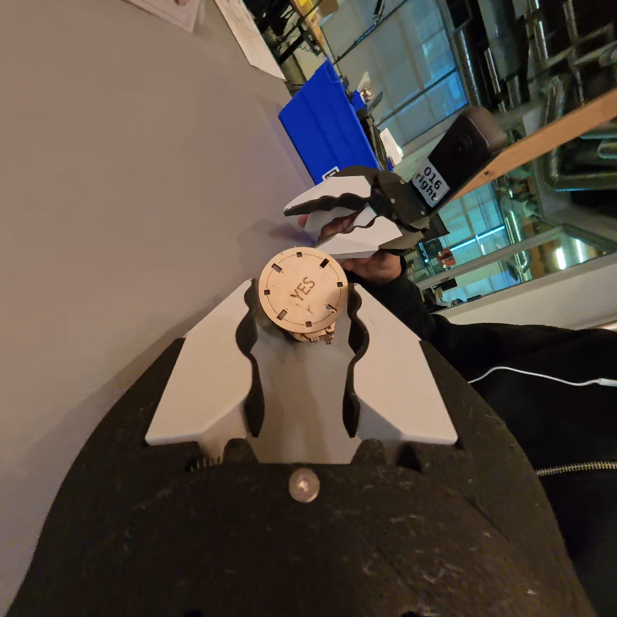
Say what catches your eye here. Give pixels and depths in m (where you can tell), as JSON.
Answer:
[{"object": "small wooden assembly", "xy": [317, 335]}, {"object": "round wooden disc", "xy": [302, 297], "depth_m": 0.152}]

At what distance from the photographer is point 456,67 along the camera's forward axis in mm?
4713

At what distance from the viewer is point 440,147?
0.234m

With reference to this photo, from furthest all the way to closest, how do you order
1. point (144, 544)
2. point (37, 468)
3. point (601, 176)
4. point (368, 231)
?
point (601, 176)
point (368, 231)
point (37, 468)
point (144, 544)

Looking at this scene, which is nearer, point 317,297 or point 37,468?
point 37,468

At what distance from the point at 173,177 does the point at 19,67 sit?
0.068 m

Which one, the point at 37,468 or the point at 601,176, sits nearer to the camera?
the point at 37,468

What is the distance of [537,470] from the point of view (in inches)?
10.09

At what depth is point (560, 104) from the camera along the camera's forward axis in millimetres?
2773

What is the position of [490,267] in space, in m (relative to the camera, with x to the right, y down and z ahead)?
(2.988, -0.671, 4.242)

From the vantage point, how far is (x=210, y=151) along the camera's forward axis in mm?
208

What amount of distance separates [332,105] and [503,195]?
6.024 m

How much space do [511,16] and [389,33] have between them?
7.346 ft

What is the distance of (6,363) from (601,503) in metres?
0.395

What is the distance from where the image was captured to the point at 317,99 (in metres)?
0.387

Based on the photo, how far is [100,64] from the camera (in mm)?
146

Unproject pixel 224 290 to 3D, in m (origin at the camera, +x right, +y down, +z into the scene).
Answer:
(-0.053, -0.011, 0.164)

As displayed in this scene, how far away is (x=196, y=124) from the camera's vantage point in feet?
0.677
